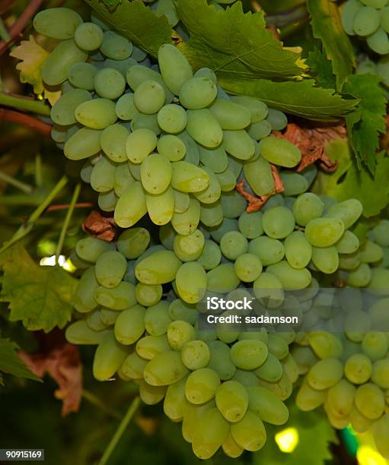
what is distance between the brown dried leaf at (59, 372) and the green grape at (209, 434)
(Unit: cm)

roughly 14.7 centimetres

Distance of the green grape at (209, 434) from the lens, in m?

roughly 0.471 metres

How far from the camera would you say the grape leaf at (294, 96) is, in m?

roughly 0.484 metres

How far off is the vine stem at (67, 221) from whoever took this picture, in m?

roughly 0.552 metres

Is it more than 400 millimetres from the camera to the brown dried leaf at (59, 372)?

yes

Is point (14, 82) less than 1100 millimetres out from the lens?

yes

